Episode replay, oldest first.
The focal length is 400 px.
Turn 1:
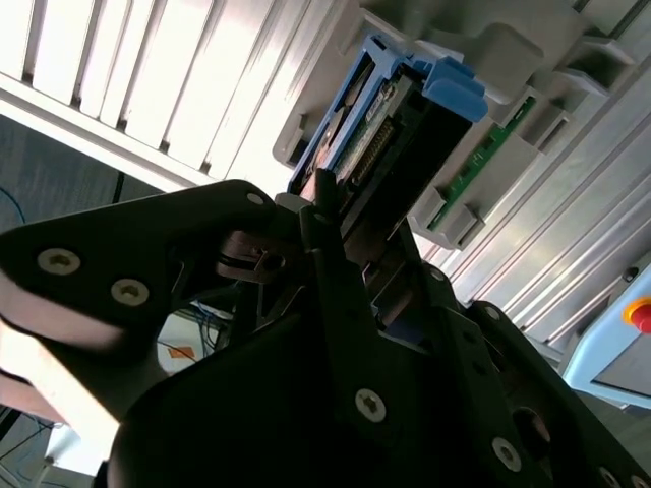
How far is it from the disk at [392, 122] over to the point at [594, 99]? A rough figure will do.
31 centimetres
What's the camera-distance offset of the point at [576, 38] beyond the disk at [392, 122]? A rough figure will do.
It's 18 centimetres farther away.
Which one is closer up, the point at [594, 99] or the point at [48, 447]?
The point at [594, 99], it seems.
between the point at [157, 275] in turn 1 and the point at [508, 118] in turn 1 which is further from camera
The point at [508, 118] in turn 1, it's more distant.
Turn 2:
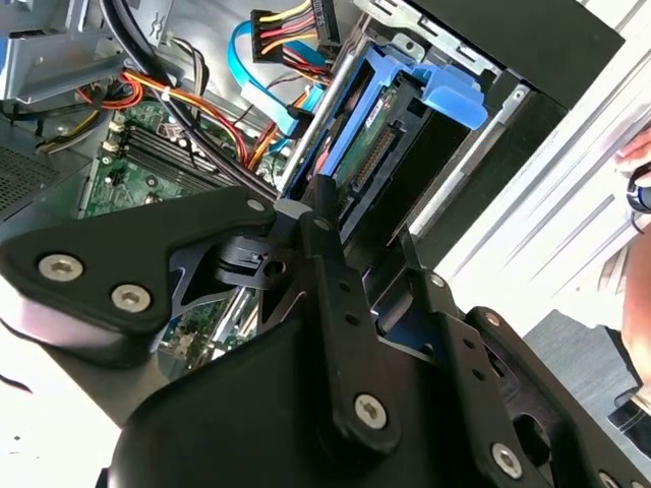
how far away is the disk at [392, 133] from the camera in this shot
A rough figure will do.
About 13 centimetres from the camera.
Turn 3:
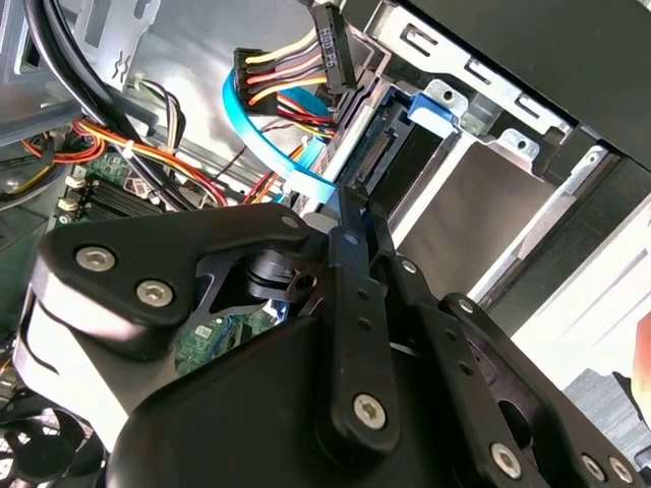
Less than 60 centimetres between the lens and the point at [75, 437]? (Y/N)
Y
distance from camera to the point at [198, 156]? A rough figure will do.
Estimated at 32 centimetres.
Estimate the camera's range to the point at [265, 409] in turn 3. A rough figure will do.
Somewhere near 6 centimetres.
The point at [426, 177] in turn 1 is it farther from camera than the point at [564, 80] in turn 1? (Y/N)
N
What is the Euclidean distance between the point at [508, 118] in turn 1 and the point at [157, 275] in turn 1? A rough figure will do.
About 32 centimetres, straight-line.
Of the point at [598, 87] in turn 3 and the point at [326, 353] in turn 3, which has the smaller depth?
The point at [326, 353] in turn 3 is closer to the camera.
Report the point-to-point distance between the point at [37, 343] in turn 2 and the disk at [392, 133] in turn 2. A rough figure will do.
I'd say 11 centimetres.
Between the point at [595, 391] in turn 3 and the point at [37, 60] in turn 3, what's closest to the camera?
Going with the point at [37, 60] in turn 3.
